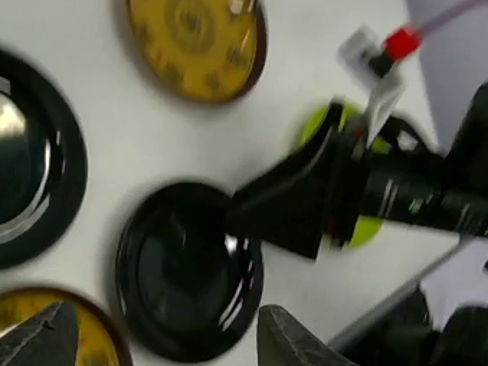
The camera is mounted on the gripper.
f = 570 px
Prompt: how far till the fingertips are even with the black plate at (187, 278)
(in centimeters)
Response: 20 centimetres

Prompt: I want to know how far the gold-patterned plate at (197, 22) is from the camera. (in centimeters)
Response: 48 centimetres

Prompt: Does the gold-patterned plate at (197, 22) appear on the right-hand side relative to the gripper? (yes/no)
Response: yes

